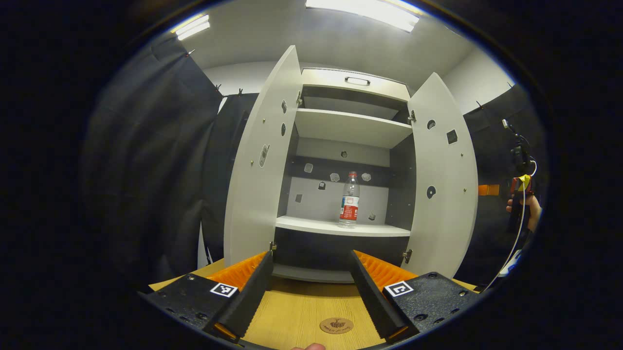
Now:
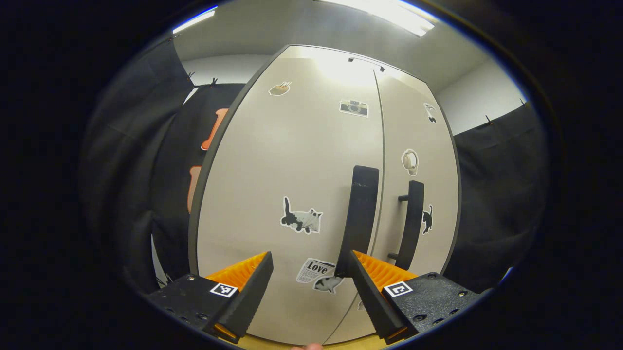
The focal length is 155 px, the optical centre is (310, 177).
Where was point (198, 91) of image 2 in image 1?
[228, 100]
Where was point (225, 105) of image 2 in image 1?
hidden
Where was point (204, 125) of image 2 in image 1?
[242, 128]
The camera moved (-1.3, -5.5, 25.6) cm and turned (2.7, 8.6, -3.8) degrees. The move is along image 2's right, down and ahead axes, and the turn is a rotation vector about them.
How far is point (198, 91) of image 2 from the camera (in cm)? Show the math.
Same point in image 1: (228, 100)
Lens distortion: too large to triangulate
Depth by eye ≈ 70.6 cm
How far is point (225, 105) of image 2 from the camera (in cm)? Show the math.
Same point in image 1: hidden, so can't triangulate
Depth by eye ≈ 72.5 cm
